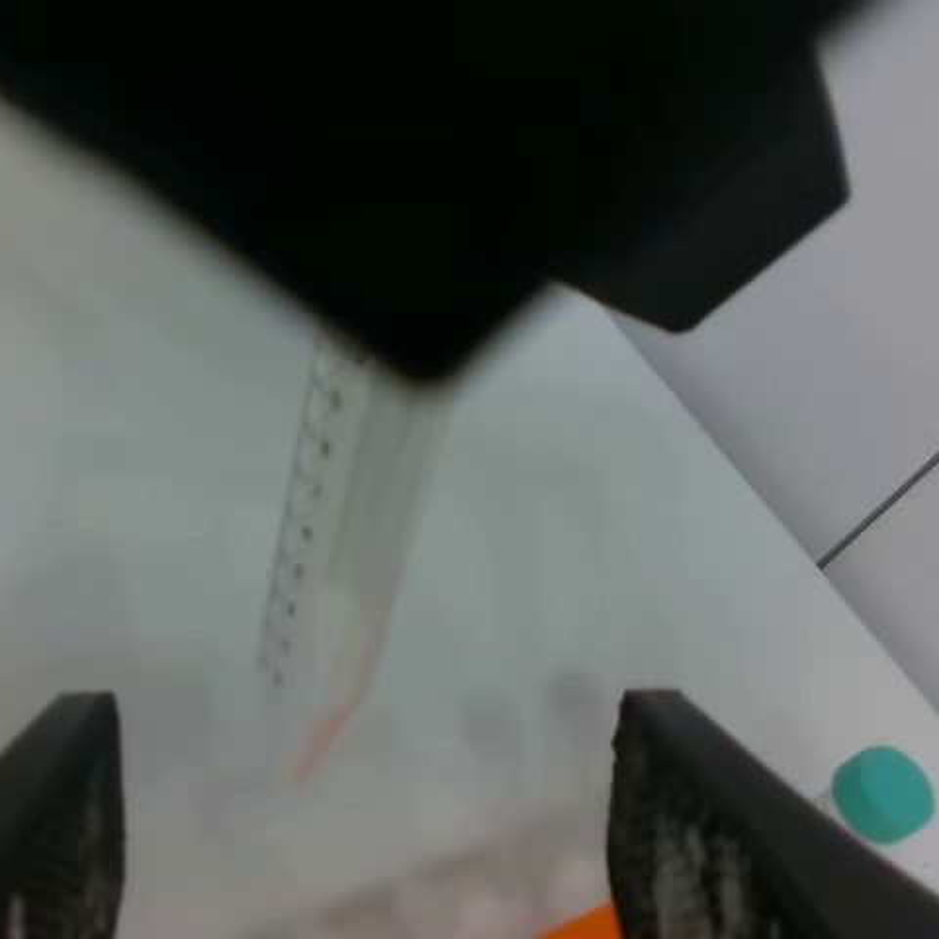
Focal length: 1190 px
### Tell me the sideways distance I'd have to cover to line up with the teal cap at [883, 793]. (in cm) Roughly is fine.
13 cm to the right

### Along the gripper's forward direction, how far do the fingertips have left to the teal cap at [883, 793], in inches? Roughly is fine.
about 5 in

